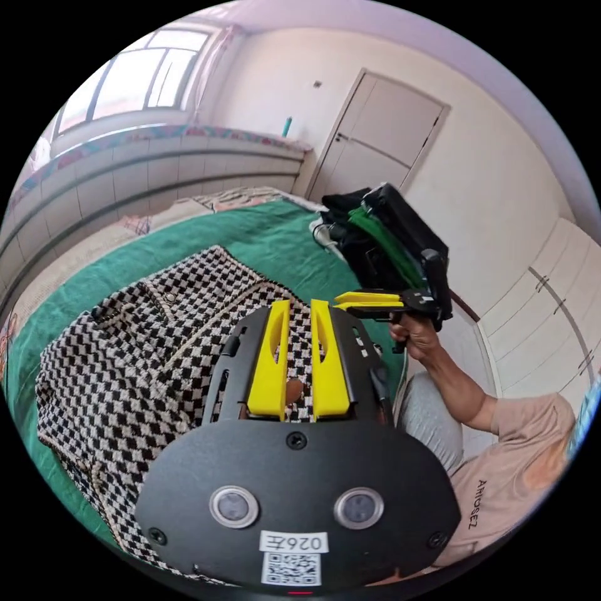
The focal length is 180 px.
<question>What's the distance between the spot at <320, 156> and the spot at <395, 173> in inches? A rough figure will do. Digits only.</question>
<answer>41</answer>
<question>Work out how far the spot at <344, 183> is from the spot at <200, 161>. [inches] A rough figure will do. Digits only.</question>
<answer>73</answer>
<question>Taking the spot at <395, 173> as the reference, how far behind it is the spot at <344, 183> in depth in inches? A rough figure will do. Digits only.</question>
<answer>15</answer>
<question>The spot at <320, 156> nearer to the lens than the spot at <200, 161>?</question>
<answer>nope</answer>
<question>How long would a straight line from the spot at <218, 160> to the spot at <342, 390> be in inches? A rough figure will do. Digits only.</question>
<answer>70</answer>
